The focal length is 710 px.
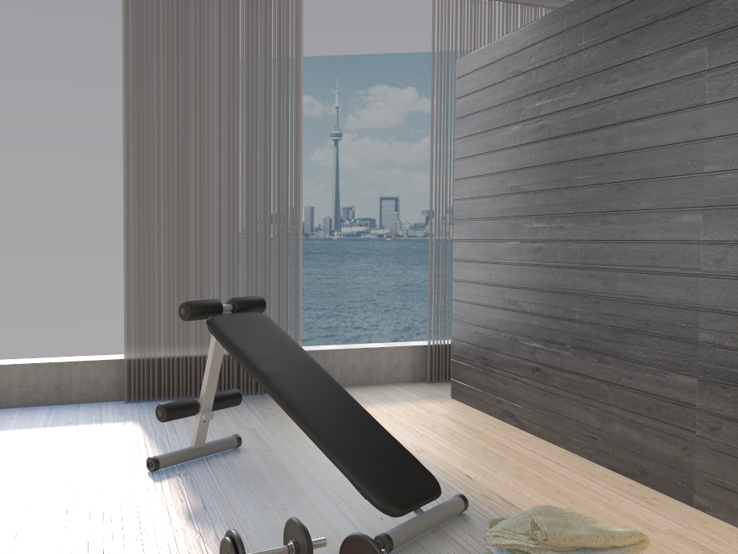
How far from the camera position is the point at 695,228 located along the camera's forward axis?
2.72 meters

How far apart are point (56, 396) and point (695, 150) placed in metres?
3.66

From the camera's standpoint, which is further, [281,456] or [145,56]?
[145,56]

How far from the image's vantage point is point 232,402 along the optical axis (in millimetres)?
3310

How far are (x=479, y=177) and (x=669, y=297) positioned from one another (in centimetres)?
163

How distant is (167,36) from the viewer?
4319 millimetres

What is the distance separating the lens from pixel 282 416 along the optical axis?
4.05 meters

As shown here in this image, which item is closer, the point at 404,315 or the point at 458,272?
the point at 458,272

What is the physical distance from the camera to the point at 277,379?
274cm

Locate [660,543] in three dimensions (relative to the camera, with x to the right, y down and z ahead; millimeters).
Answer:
(977, 892, 2420)

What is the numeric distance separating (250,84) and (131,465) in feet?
8.09

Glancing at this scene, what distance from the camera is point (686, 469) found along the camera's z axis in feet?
9.11

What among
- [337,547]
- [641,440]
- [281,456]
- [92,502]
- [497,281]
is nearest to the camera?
[337,547]

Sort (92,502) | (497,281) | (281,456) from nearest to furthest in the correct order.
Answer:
(92,502)
(281,456)
(497,281)

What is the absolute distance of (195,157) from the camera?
4.42 m

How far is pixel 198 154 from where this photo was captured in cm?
440

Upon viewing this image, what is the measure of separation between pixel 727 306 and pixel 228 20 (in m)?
3.33

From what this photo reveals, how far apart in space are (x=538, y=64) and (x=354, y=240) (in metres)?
30.7

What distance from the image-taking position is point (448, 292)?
507 centimetres

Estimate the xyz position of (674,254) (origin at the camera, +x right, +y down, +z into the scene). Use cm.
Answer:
(120, -9, 282)

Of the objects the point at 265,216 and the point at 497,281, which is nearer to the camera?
the point at 497,281

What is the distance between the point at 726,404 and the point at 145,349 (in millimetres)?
3179

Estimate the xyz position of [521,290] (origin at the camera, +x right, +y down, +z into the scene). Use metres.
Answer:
(0.81, 0.07, 3.83)
